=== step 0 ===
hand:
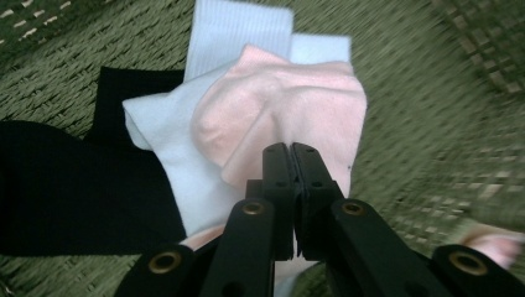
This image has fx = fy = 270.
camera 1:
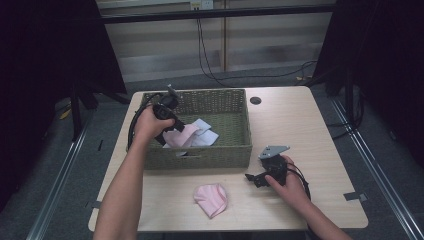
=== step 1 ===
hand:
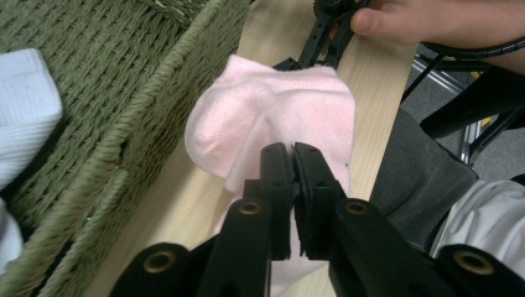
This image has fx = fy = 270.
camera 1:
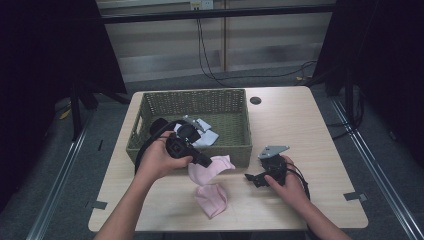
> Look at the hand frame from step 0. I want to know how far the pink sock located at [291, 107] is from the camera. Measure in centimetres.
13.0 centimetres
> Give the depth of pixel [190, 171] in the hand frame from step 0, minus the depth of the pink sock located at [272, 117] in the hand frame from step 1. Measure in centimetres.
3.1 centimetres
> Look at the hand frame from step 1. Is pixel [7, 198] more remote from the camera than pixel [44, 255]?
yes
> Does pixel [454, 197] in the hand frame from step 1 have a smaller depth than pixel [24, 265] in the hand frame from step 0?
no
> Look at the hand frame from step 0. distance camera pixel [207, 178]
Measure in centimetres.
16.1 centimetres
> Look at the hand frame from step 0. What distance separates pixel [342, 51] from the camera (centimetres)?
20.4 centimetres
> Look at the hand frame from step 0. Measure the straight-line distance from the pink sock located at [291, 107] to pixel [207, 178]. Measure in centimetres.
6.8 centimetres
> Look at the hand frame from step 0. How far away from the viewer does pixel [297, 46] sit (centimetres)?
19.6 centimetres
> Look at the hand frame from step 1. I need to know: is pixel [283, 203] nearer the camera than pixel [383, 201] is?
yes
